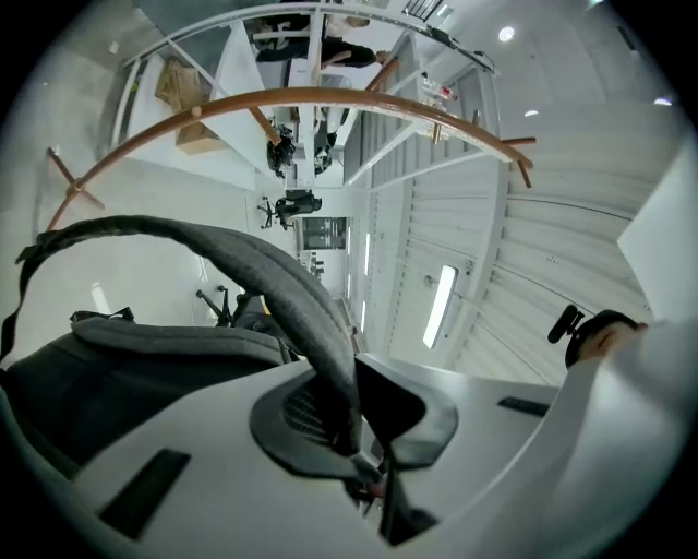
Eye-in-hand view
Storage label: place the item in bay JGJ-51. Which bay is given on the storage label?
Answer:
The storage label gives bay JGJ-51.
Give the depth of the surface at (x=417, y=299) relative to the camera. Answer in metres. Round it.
Answer:
3.0 meters.
Estimate how far from the lens the surface at (x=320, y=155) is. Answer in metres. Round it.
Answer:
1.2 meters.
How far does the camera sit from the surface at (x=493, y=245), in metres? Round it.
Answer:
1.3 meters.
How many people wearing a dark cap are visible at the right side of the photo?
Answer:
One
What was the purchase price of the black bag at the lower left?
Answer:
The photo cannot show that.
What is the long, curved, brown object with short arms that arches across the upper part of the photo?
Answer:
It appears to be a wooden coat stand.
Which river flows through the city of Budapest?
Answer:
The Danube flows through Budapest.
What's nearer the camera in this picture, the surface at (x=335, y=353) or the surface at (x=289, y=151)?
Answer:
The surface at (x=335, y=353).
